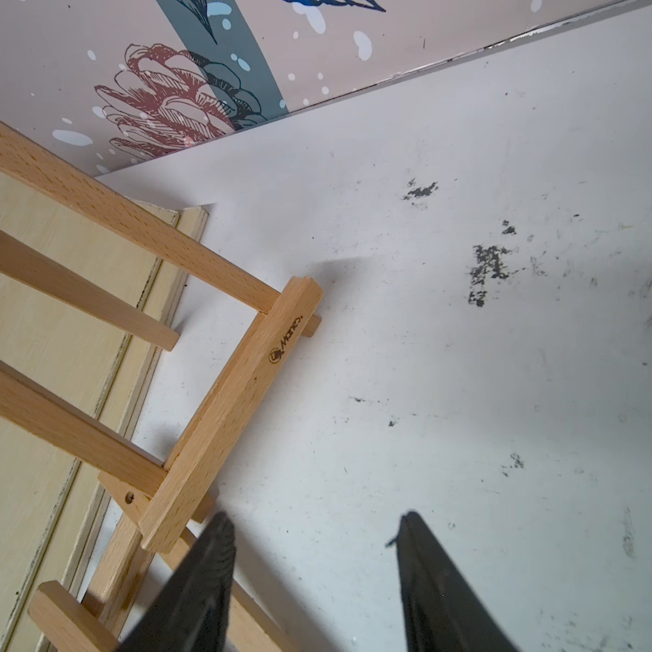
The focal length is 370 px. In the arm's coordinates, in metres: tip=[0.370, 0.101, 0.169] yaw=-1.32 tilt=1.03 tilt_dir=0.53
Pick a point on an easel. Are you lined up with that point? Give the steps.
Easel: at (224, 395)
Going straight down, the gripper lands at: (424, 537)
Offset right in the picture: about -0.112 m
Offset up in the picture: about 0.077 m
Picture right, in the arm's axes = (cos(yaw), sin(yaw)) = (cos(-1.32), sin(-1.32)) = (0.248, -0.969)
Picture up, in the arm's axes = (-sin(yaw), cos(yaw)) = (0.969, 0.248)
Move = offset right * picture right + offset up * picture up = -0.112 * (0.248, -0.969) + 0.077 * (0.969, 0.248) = (0.047, 0.128) m
New position = tip + move = (0.370, 0.101) + (0.047, 0.128) = (0.417, 0.229) m
Distance to move = sqrt(0.047^2 + 0.128^2) = 0.136 m
Lined up (within 0.02 m)? 0.136 >= 0.02, so no
